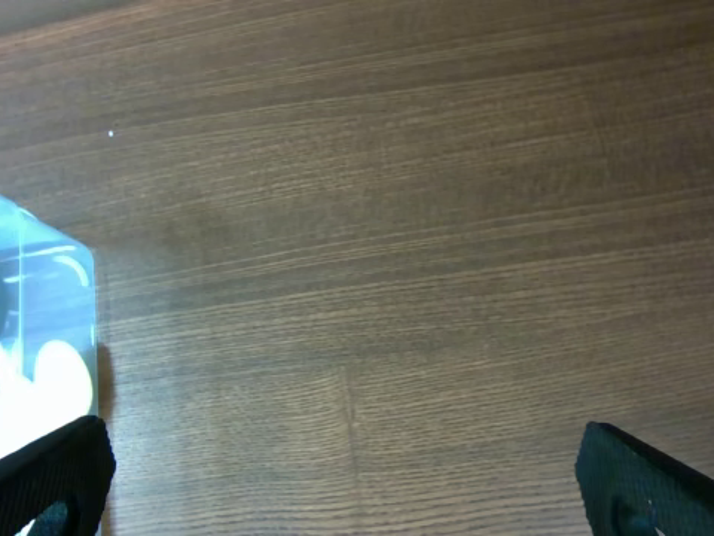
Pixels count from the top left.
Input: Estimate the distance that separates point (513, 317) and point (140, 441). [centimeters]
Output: About 21.5 centimetres.
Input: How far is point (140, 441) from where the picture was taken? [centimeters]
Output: 26.2 centimetres.
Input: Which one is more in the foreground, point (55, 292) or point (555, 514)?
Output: Point (555, 514), by the look of it.
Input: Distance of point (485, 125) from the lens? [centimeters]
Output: Approximately 28.9 centimetres.
